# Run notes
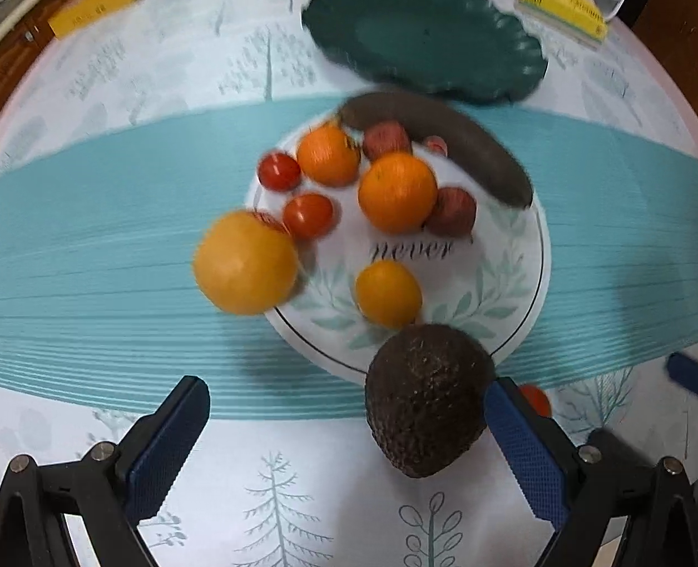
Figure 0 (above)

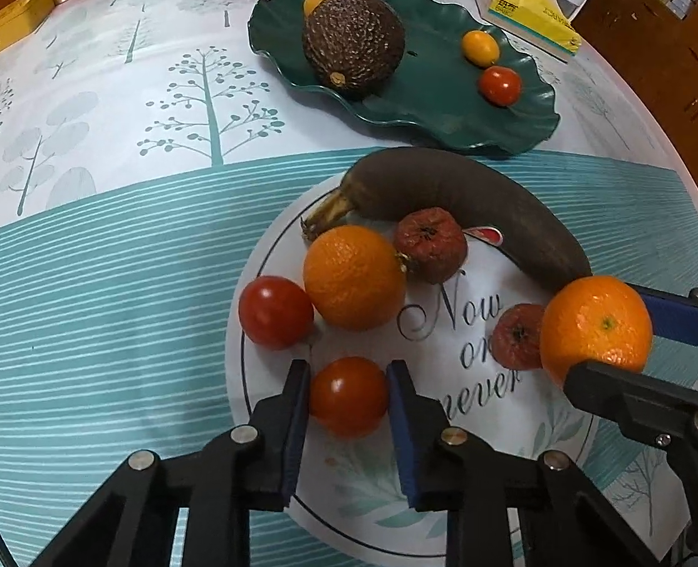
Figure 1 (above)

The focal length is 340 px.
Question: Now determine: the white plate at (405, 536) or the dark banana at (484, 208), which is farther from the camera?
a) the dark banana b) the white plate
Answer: a

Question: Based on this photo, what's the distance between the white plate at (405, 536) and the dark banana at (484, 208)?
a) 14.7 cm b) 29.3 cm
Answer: a

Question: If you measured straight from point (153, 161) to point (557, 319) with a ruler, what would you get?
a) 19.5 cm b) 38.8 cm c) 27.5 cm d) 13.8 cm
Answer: a

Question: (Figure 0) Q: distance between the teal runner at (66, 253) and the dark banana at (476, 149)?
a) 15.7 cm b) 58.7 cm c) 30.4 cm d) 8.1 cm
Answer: c

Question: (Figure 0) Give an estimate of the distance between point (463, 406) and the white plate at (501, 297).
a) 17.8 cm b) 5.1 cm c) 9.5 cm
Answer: c

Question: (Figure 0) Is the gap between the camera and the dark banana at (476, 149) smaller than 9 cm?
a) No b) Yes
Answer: a

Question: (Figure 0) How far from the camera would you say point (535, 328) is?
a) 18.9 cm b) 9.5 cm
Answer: a

